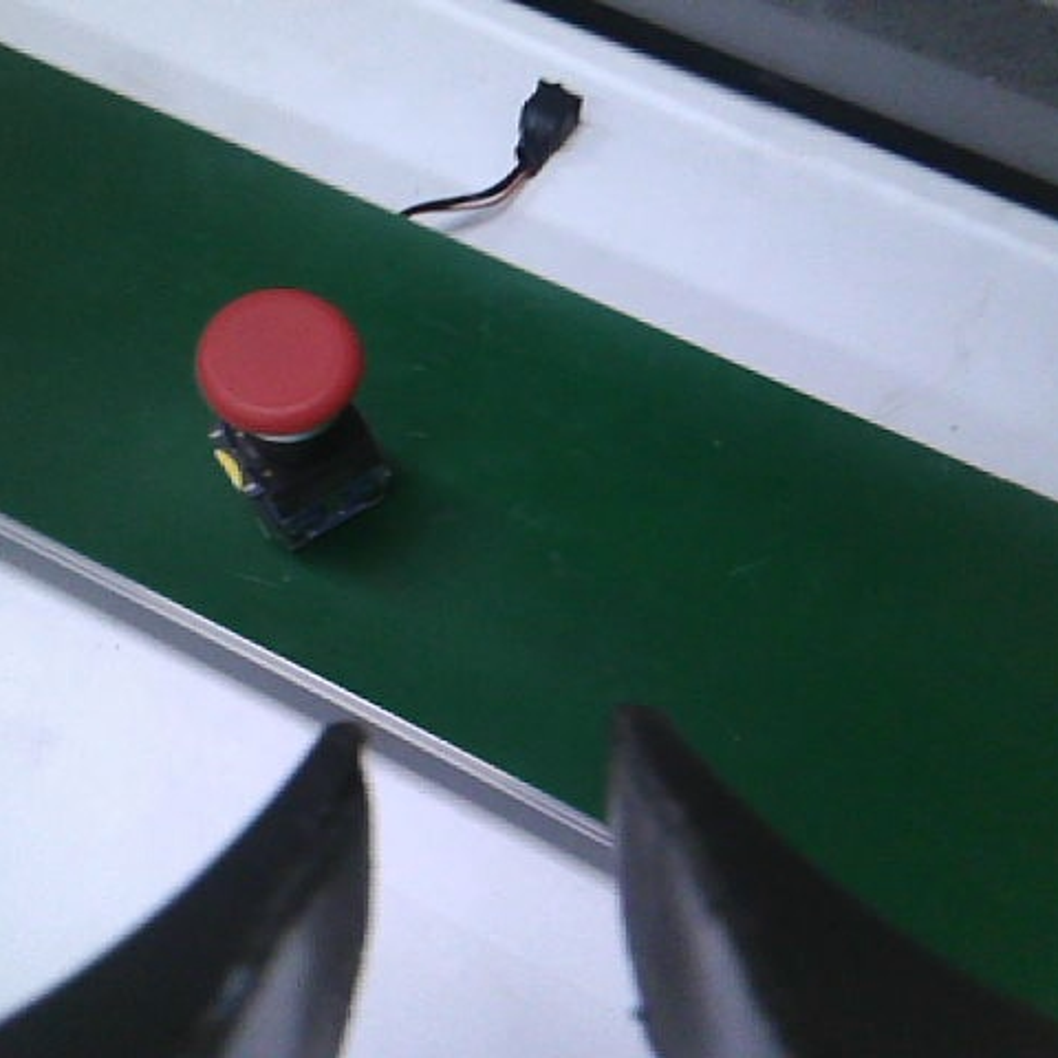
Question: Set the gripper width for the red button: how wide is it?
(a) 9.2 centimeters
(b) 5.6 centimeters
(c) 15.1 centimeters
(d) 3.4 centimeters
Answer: (d) 3.4 centimeters

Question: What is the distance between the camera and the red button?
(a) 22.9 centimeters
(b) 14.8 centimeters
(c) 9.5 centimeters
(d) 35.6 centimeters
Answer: (a) 22.9 centimeters

